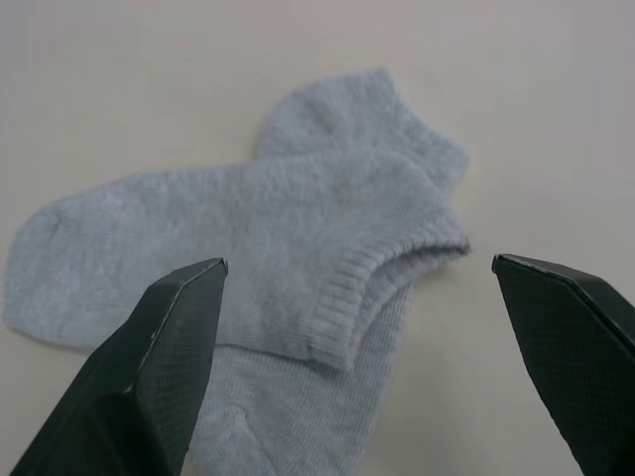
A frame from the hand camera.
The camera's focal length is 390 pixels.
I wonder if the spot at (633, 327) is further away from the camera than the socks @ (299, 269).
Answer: no
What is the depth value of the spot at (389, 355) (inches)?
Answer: approx. 4.6in
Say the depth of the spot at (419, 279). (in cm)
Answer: approx. 12.7cm
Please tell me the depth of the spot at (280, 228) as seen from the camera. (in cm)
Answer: approx. 14.1cm
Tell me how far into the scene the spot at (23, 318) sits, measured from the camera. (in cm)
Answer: approx. 14.4cm
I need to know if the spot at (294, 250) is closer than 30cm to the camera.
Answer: yes
